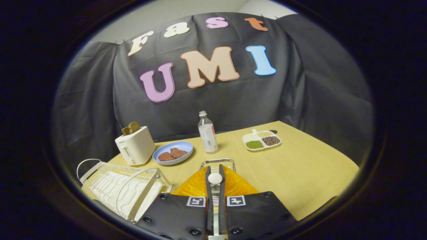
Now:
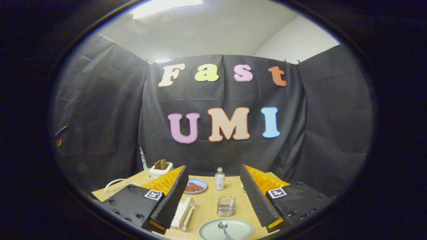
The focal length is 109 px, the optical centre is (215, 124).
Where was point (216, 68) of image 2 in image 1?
[186, 23]
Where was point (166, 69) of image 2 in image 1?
[135, 41]
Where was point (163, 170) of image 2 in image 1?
[130, 135]
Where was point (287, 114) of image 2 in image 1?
[278, 53]
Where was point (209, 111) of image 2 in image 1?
[183, 56]
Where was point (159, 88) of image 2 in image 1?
[129, 57]
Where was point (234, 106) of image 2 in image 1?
[211, 47]
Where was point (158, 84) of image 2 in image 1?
[128, 54]
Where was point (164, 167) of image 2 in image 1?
[134, 131]
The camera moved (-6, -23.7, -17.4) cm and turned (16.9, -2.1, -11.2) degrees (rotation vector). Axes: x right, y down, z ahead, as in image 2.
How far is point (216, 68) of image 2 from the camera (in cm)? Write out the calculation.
Match in image 1: (186, 23)
Lens distortion: too large to triangulate
Depth ≈ 95.8 cm
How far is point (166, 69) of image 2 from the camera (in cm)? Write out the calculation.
Match in image 1: (135, 41)
Lens distortion: too large to triangulate
Depth ≈ 98.1 cm
